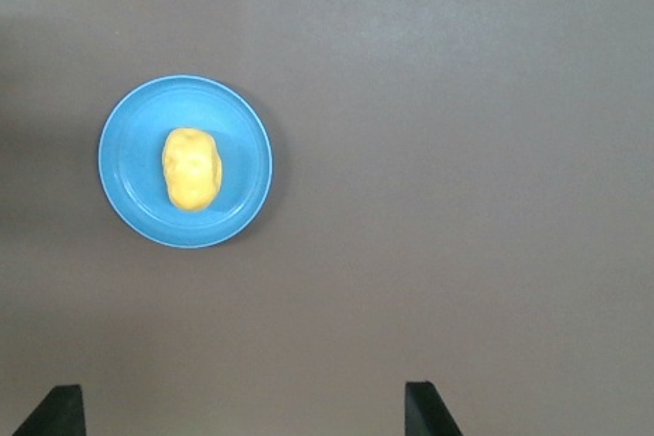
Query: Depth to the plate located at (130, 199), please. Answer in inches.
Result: 25.4in, roughly.
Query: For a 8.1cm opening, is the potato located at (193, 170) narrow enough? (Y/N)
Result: Y
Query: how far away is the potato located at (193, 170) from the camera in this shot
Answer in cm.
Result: Somewhere near 58.6cm.
